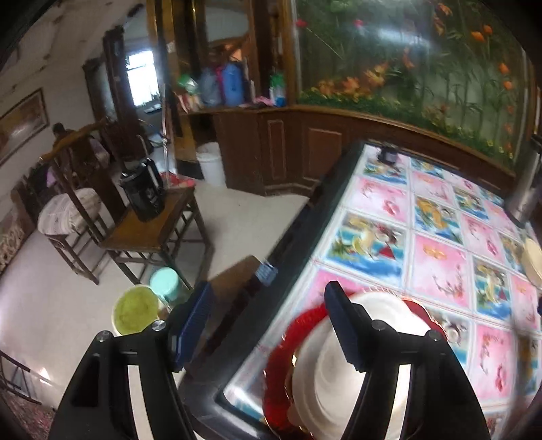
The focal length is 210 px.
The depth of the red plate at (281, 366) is 0.160 m.
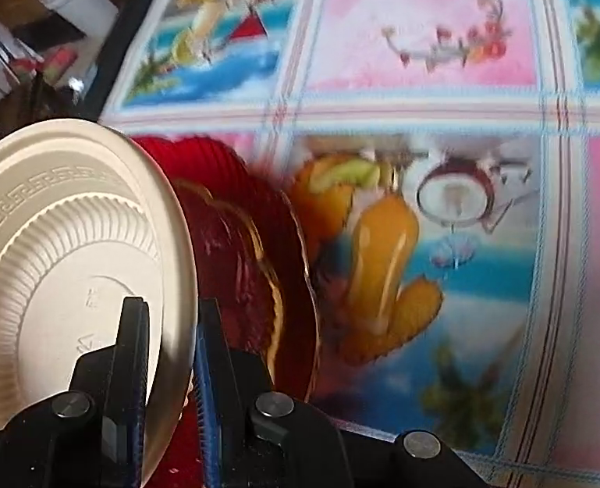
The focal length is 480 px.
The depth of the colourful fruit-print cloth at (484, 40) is 0.209 m.
